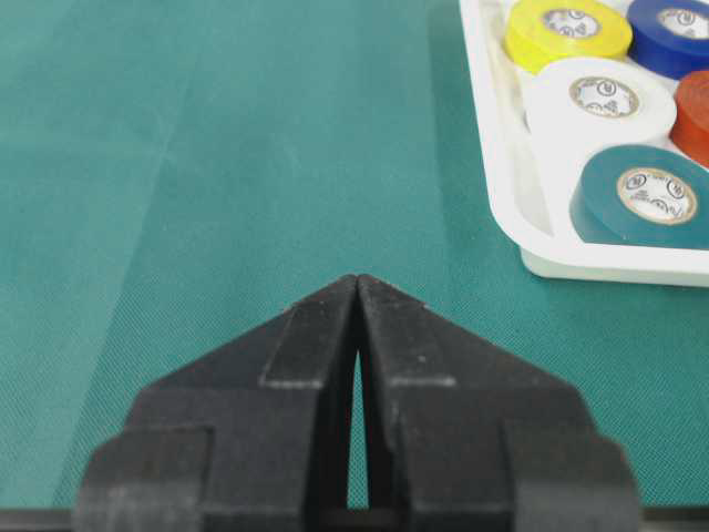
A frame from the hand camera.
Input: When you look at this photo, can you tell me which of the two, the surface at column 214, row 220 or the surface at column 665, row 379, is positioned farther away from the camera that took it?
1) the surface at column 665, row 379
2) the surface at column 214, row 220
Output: 2
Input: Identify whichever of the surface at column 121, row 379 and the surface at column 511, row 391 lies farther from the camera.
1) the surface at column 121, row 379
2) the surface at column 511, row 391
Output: 1
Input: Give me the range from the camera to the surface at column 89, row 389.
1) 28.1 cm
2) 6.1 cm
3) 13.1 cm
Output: 1
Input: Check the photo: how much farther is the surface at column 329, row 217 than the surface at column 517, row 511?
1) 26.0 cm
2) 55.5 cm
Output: 1
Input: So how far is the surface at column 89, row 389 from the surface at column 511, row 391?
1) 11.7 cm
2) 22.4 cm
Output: 2
